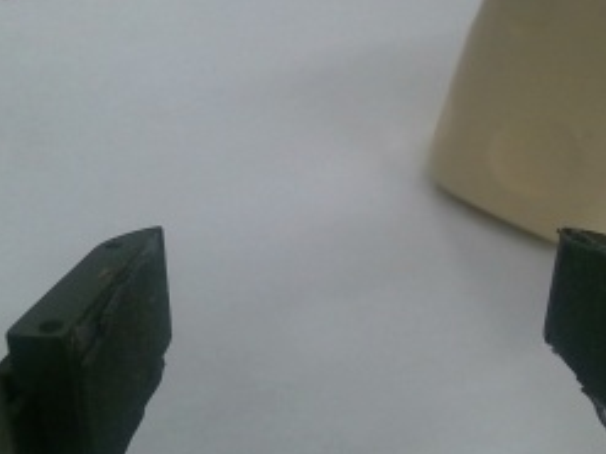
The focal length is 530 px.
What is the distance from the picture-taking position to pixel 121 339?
0.251 feet

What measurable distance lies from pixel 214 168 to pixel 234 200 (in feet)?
0.071

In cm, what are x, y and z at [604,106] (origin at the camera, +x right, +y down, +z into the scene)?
(9.6, -3.8, 17.1)

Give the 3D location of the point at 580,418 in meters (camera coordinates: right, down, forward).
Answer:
(0.093, 0.064, 0.174)

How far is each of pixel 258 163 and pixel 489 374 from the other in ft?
0.434

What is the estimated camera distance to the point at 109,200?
0.726 feet

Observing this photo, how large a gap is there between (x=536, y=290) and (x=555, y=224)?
0.089 feet

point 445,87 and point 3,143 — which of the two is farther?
point 445,87

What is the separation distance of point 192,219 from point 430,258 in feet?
0.321

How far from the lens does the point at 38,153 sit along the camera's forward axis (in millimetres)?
235

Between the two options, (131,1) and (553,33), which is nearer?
(553,33)

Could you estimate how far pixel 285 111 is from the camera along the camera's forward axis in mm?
271

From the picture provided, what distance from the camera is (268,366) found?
0.178 metres

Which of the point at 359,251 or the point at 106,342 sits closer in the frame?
the point at 106,342

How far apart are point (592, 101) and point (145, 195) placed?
17.0cm

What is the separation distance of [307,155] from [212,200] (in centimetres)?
5.2

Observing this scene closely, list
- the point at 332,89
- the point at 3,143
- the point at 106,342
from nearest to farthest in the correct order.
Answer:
the point at 106,342 → the point at 3,143 → the point at 332,89

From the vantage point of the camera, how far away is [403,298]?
201 millimetres

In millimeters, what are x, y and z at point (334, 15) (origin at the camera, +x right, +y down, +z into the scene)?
(20, -132, 341)

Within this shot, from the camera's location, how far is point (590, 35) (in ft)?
0.530

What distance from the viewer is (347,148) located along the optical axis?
0.257 metres

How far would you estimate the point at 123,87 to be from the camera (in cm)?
27.3

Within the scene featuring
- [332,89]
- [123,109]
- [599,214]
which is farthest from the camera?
[332,89]
